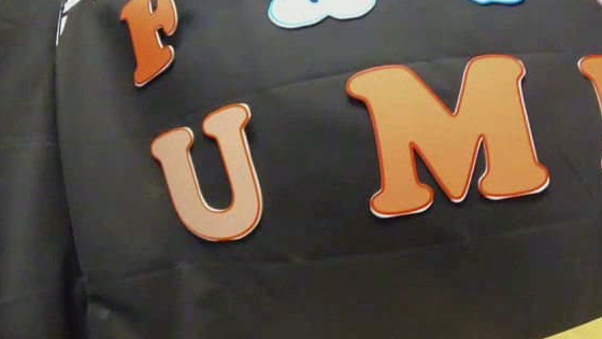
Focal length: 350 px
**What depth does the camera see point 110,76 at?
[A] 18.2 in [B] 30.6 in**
B

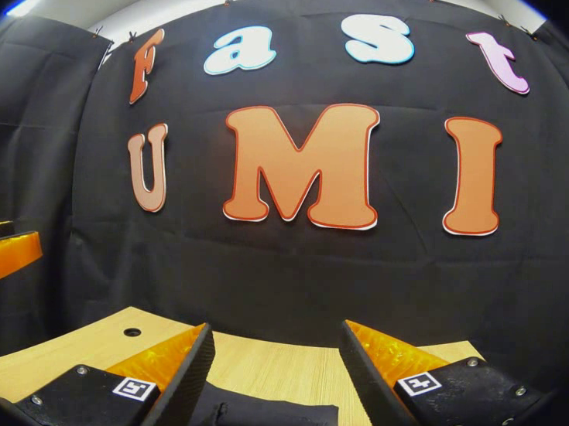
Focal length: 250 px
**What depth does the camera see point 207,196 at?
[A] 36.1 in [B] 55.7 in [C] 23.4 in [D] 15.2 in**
C

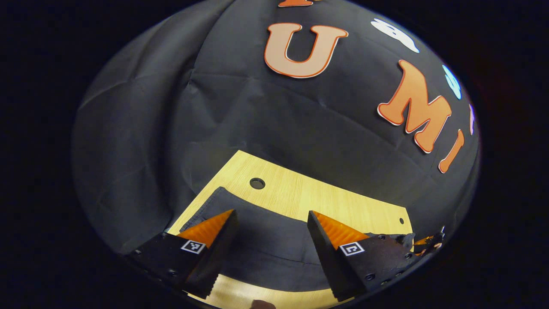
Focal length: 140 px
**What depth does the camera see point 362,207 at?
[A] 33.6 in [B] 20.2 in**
B

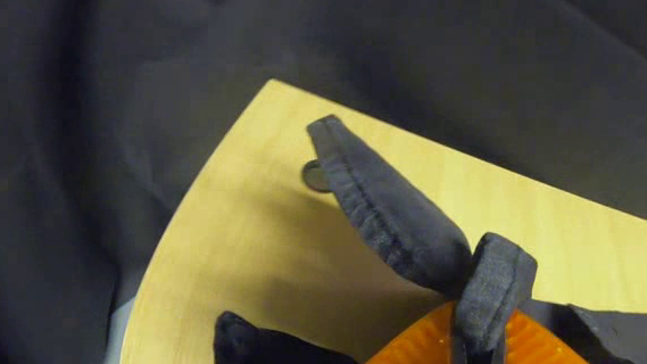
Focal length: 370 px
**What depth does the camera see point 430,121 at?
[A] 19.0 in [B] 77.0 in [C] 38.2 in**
A

